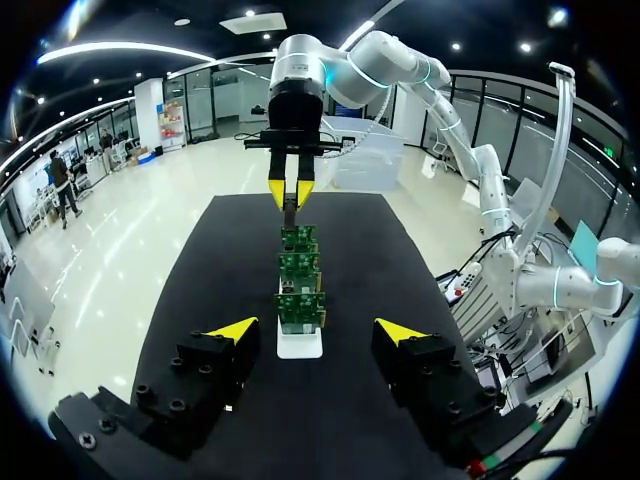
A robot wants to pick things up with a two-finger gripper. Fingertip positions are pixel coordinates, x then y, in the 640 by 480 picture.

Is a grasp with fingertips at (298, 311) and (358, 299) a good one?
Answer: No

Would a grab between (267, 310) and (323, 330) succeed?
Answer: No

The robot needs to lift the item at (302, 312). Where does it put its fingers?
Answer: [[268, 304], [331, 299]]

